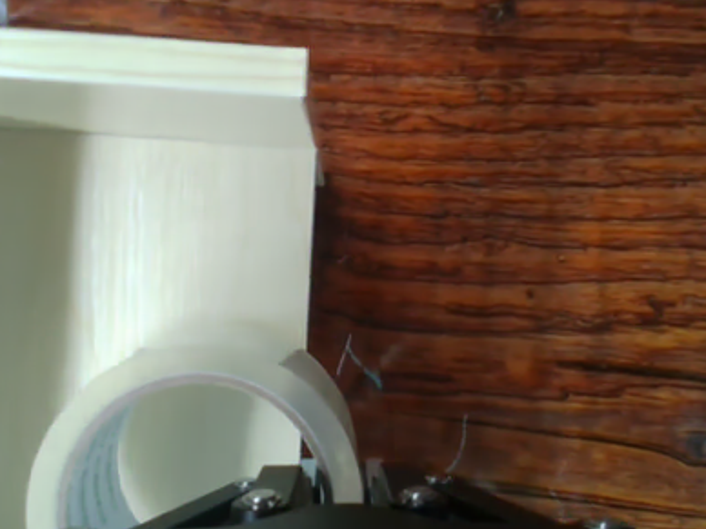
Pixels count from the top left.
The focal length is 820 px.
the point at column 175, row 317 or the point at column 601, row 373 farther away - The point at column 601, row 373.
